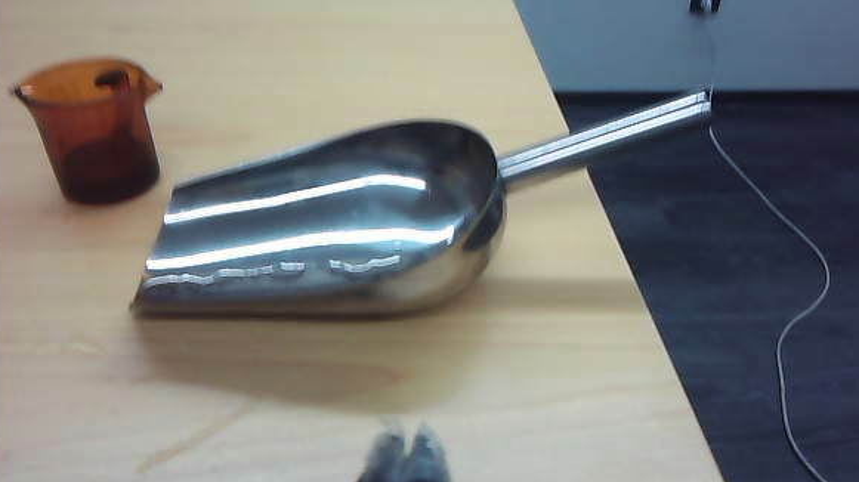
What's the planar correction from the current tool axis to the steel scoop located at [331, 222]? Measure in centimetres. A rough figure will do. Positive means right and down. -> [-6, 10]
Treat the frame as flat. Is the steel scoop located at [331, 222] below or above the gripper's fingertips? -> above
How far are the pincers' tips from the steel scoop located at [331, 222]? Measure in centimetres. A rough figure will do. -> 23
